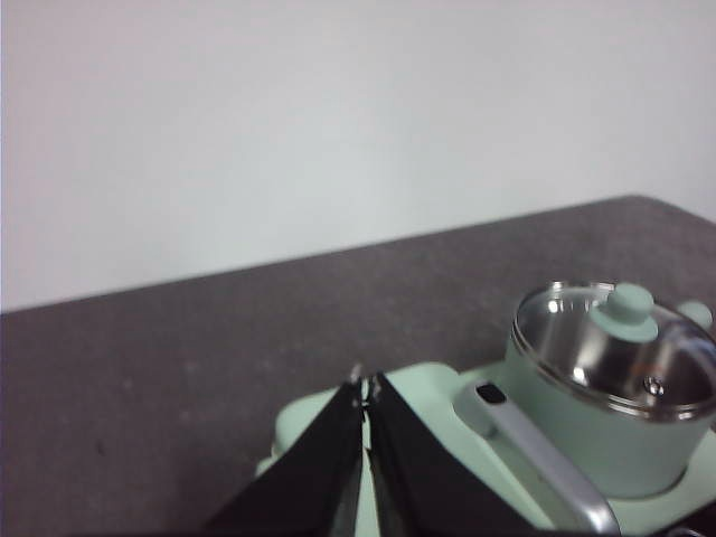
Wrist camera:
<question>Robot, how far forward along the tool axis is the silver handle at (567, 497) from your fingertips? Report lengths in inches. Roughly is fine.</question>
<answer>Approximately 5 inches</answer>
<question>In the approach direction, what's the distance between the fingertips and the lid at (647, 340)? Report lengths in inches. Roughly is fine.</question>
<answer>Approximately 9 inches</answer>
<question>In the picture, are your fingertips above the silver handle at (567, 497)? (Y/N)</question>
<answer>Y</answer>
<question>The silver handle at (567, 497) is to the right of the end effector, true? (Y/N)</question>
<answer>Y</answer>
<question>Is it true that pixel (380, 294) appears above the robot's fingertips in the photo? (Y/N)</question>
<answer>Y</answer>
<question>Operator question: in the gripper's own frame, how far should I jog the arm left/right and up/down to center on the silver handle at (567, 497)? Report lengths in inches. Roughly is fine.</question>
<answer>Right: 5 inches, down: 6 inches</answer>
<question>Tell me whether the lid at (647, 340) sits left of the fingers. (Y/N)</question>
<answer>N</answer>
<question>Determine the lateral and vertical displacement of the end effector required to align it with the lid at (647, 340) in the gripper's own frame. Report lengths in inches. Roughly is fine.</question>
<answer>Right: 8 inches, down: 4 inches</answer>
